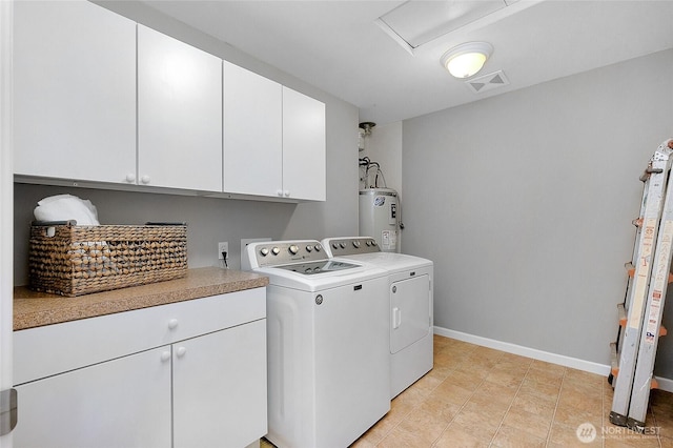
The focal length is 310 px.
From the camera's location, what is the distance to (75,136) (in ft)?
3.90

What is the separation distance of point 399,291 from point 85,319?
1.64m

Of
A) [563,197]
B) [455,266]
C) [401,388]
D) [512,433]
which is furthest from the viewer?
[455,266]

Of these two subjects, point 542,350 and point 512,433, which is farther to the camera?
point 542,350

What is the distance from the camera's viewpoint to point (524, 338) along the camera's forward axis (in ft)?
8.88

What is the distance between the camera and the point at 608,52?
2.14 m

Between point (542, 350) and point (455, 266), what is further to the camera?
point (455, 266)

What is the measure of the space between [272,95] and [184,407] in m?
1.68

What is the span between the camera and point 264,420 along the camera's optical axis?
1509 mm

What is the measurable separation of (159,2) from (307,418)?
2.28 metres

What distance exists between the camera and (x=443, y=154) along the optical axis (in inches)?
125

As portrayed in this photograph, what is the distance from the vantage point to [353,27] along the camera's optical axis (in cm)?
188

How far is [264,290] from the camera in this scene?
1.55m

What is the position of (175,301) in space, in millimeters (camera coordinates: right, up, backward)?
(-621, -297, -1199)

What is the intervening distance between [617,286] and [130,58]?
3303 millimetres

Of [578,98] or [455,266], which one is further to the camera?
[455,266]

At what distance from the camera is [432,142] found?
3.25 m

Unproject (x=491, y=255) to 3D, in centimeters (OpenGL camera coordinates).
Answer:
(144, -29, -289)

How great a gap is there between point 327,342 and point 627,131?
2.58 m

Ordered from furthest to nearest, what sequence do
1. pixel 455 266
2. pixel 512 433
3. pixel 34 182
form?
pixel 455 266 > pixel 512 433 > pixel 34 182

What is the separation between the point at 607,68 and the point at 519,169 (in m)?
0.89

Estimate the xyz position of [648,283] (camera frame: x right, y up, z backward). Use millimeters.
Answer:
(1761, -335, -1761)

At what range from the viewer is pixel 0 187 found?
1.45 ft
